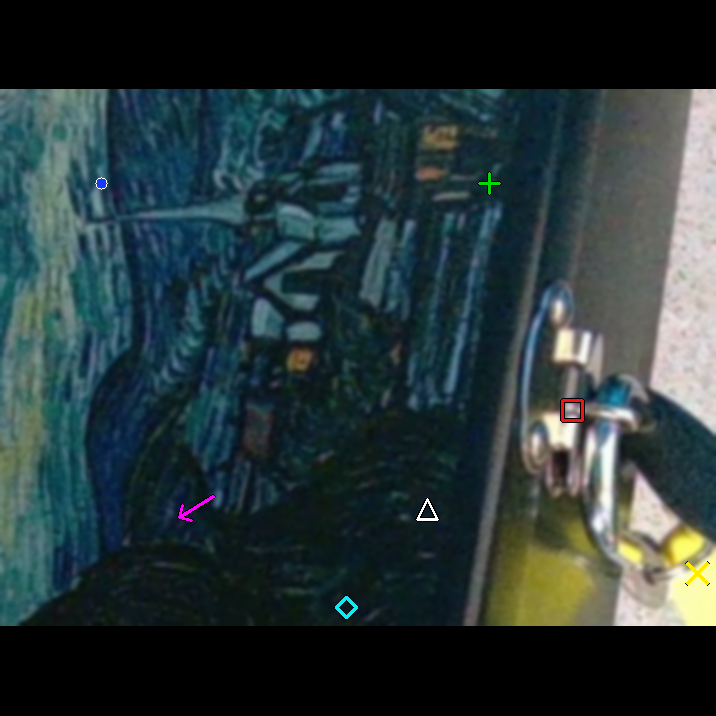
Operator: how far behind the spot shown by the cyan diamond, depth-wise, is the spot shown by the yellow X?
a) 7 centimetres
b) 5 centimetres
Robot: a) 7 centimetres
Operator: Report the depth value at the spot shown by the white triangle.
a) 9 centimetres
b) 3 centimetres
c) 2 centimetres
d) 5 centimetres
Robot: a) 9 centimetres
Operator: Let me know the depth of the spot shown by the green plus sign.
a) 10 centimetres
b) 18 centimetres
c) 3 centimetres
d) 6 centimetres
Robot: a) 10 centimetres
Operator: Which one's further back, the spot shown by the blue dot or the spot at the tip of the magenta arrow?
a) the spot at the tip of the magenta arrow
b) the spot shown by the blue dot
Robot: b) the spot shown by the blue dot
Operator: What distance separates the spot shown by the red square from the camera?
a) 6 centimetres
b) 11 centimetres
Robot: b) 11 centimetres
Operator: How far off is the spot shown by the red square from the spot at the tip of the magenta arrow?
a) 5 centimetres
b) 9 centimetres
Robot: a) 5 centimetres
